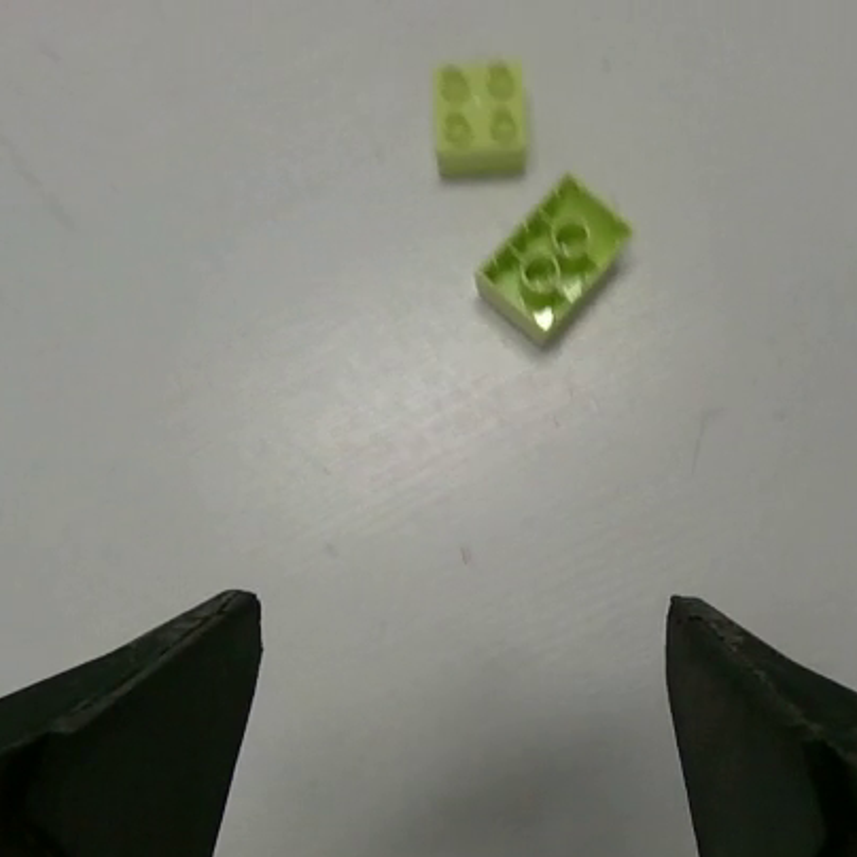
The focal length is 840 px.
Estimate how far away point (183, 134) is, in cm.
30.6
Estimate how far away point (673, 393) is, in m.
0.302
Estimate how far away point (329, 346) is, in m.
0.303
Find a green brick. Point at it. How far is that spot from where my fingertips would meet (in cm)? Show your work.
Where the fingertips would meet: at (458, 611), depth ≈ 14.9 cm
Green brick: at (563, 249), depth ≈ 28.8 cm
Ahead = object depth - fingertip depth = 28.8 - 14.9 = 13.9 cm
Right of the fingertips ≈ 3.1 cm
Down from the fingertips ≈ -10.9 cm
Straight-line distance = √(ahead² + right² + down²) = √(13.9² + 3.1² + (-10.9)²) = 17.9 cm
